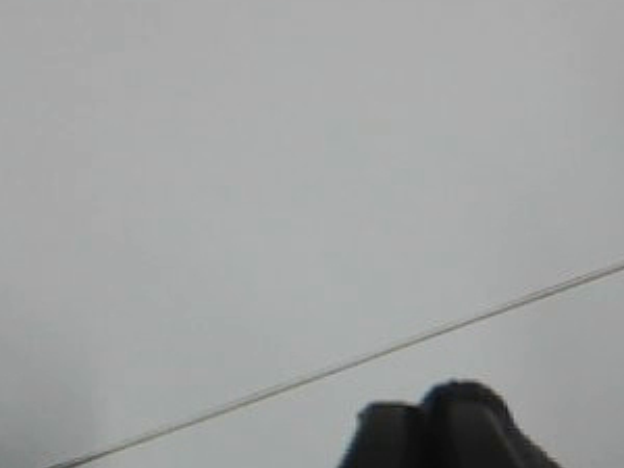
Query: dist the surface at (606, 130) to the surface at (579, 462) in centimetres?
Result: around 19.0 centimetres
Query: Can you see whether the surface at (50, 38) or the surface at (323, 373) is farther from the camera?
Result: the surface at (50, 38)
Query: Between the surface at (50, 38) and the surface at (323, 373), how far is it in centimetres?
Result: around 37.8 centimetres
Query: I'd like the distance from the camera to the surface at (535, 150). (Unit: centimetres)
Result: around 55.8 centimetres
Query: Need depth of the surface at (579, 462) from the camera. (Unit: centimetres)
Result: around 45.4 centimetres
Query: Based on this photo, what's the distance between the surface at (40, 192) and the surface at (535, 150) in centimetres?
Result: around 32.3 centimetres
